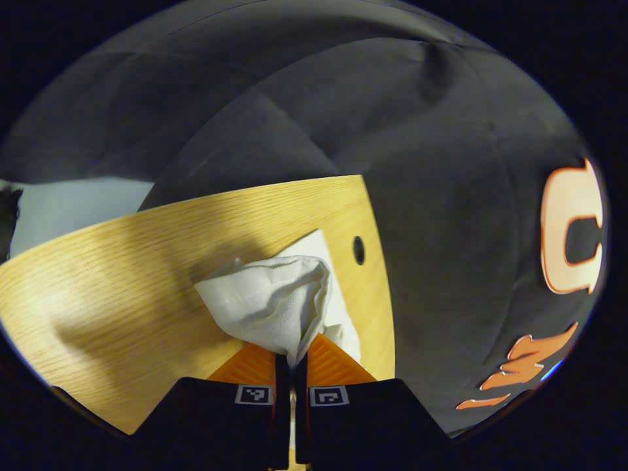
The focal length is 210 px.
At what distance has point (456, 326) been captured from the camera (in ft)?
1.304

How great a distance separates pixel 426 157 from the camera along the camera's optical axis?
336mm

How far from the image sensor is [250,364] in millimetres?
78

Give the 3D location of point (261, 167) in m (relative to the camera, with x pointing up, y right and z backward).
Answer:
(0.165, -0.108, -0.415)

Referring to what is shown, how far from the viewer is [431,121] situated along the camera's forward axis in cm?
27.8

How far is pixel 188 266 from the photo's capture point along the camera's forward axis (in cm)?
12.5

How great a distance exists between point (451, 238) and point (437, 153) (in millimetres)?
193

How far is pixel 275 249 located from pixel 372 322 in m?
0.309

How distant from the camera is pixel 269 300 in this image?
0.121 meters

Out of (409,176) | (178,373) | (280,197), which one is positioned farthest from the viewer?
(409,176)

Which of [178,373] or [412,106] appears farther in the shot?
[412,106]

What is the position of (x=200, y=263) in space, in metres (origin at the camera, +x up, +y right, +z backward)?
(-0.023, -0.081, -0.133)

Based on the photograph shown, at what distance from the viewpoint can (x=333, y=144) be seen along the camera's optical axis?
0.377 m

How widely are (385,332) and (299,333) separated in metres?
0.458

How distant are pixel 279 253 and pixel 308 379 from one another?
13.9cm

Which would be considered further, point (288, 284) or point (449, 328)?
point (449, 328)

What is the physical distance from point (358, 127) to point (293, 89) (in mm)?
143

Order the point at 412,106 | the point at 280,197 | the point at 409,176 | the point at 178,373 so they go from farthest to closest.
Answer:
the point at 409,176
the point at 412,106
the point at 280,197
the point at 178,373

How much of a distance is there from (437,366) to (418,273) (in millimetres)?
406

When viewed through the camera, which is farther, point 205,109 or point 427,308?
point 427,308

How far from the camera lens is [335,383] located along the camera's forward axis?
0.068 metres

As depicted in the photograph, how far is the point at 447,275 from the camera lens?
1.290 ft

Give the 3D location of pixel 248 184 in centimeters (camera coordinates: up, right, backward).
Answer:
(13.3, -14.8, -44.7)
